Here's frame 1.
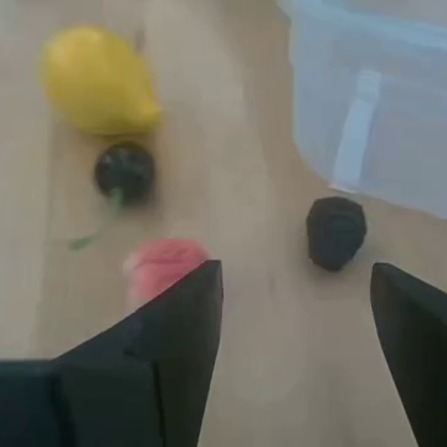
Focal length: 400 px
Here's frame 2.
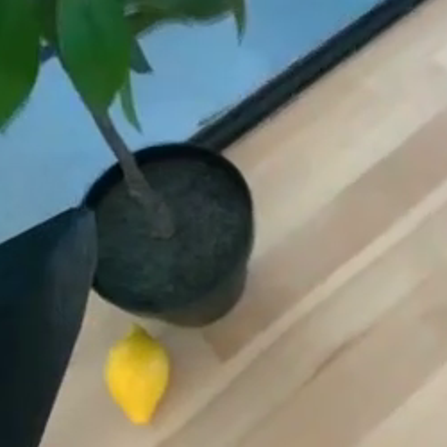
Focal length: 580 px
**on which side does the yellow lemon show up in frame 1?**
left

